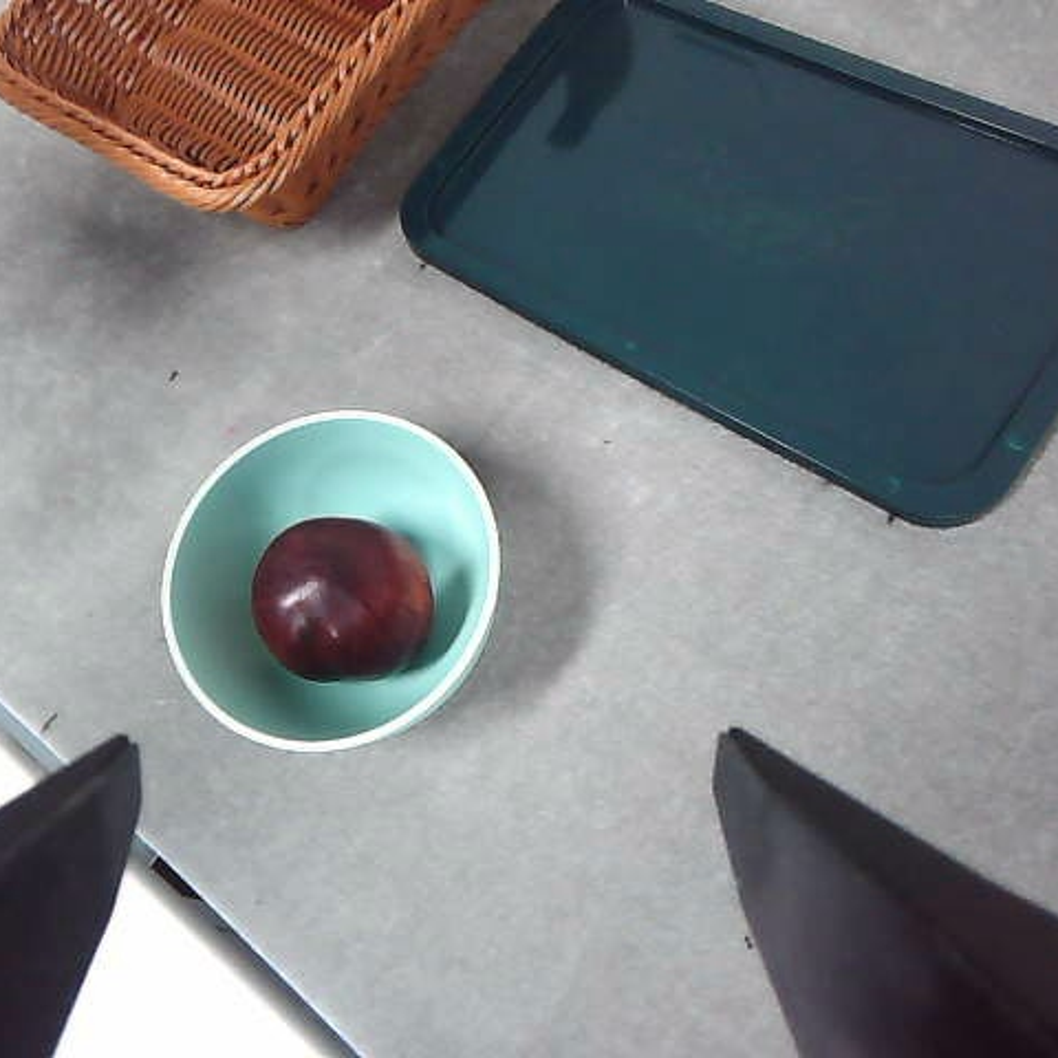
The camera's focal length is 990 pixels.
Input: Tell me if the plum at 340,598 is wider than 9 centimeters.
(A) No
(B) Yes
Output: (A)
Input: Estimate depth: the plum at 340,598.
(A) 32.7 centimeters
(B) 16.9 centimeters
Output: (A)
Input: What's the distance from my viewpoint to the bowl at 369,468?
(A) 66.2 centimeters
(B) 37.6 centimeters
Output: (B)
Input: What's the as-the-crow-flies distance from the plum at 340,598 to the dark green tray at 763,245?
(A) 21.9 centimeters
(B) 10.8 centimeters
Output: (A)
